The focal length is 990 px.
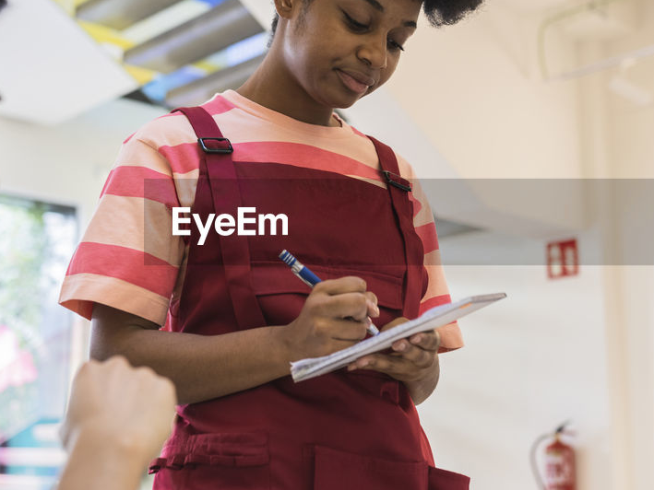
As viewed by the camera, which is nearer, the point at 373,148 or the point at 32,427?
the point at 373,148

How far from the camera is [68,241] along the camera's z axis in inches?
282

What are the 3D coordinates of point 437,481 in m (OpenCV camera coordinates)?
(0.15, 0.32, 1.36)

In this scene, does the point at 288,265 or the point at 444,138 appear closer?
the point at 288,265

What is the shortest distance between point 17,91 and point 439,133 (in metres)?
2.88

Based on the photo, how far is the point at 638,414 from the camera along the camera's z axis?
220 inches

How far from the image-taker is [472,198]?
507 centimetres

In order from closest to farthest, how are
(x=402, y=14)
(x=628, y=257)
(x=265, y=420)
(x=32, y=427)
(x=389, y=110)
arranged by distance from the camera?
(x=265, y=420), (x=402, y=14), (x=389, y=110), (x=628, y=257), (x=32, y=427)

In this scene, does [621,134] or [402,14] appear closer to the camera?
[402,14]

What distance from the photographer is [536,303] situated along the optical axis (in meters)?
6.02

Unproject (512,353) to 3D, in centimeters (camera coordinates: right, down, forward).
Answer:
(114, 66, 613)

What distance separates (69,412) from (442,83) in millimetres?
4376

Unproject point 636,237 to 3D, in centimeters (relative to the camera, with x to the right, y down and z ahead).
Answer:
(178, -5, 572)

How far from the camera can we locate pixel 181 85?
19.2 feet

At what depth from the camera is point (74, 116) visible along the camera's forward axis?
6744 millimetres

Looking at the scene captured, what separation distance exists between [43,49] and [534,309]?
3.26 meters

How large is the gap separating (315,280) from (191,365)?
0.65 ft

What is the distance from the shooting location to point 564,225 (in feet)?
18.6

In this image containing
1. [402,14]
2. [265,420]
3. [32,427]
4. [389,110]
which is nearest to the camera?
[265,420]

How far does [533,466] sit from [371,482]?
15.7ft

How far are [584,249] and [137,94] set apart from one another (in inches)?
126

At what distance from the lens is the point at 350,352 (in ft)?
3.70

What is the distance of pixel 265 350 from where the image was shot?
124 cm
